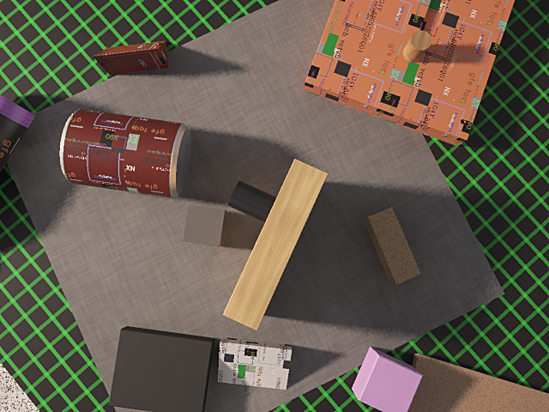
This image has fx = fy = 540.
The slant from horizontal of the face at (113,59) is 90 deg.
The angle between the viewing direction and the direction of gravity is 5 deg.
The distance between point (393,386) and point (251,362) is 14 cm.
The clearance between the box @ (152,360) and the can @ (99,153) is 13 cm.
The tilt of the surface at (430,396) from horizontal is 12 deg.
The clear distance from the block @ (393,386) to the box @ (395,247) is 7 cm.
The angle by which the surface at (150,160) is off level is 13 deg.
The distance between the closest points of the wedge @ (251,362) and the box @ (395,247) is 12 cm.
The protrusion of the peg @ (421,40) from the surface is 3 cm.
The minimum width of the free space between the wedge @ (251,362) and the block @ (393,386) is 7 cm.
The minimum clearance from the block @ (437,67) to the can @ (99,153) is 13 cm.
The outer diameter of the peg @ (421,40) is 2 cm.
